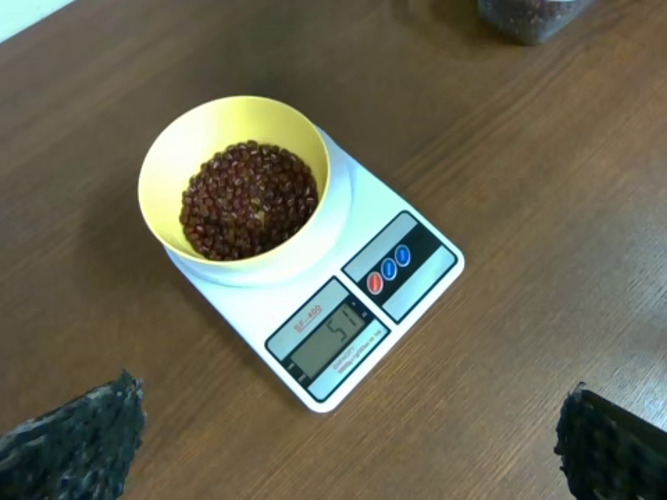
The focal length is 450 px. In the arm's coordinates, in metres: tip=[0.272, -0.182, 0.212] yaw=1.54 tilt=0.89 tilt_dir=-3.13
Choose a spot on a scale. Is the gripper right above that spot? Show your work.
Scale: pixel (321, 321)
Going straight down, the gripper lands at: (370, 442)
Offset right in the picture ≈ -0.033 m
Offset up in the picture ≈ 0.075 m
Picture right, in the arm's axes = (cos(yaw), sin(yaw)) = (cos(1.54), sin(1.54)) = (0.031, 1.000)
Picture up, in the arm's axes = (-sin(yaw), cos(yaw)) = (-1.000, 0.031)
Move = offset right × picture right + offset up × picture up = -0.033 × (0.031, 1.000) + 0.075 × (-1.000, 0.031) = (-0.076, -0.031) m
New position = tip + move = (0.272, -0.182) + (-0.076, -0.031) = (0.196, -0.213) m
Distance to move = √((-0.076)² + (-0.031)²) = 0.082 m
Lined up (within 0.02 m)? 0.082 ≥ 0.02, so no
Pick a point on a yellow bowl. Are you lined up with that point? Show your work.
Yellow bowl: pixel (232, 120)
Going straight down, the gripper lands at: (370, 442)
Offset right in the picture ≈ -0.095 m
Offset up in the picture ≈ 0.206 m
Picture right, in the arm's axes = (cos(yaw), sin(yaw)) = (cos(1.54), sin(1.54)) = (0.031, 1.000)
Picture up, in the arm's axes = (-sin(yaw), cos(yaw)) = (-1.000, 0.031)
Move = offset right × picture right + offset up × picture up = -0.095 × (0.031, 1.000) + 0.206 × (-1.000, 0.031) = (-0.209, -0.089) m
New position = tip + move = (0.272, -0.182) + (-0.209, -0.089) = (0.063, -0.271) m
Distance to move = √((-0.209)² + (-0.089)²) = 0.227 m
Lined up (within 0.02 m)? 0.227 ≥ 0.02, so no
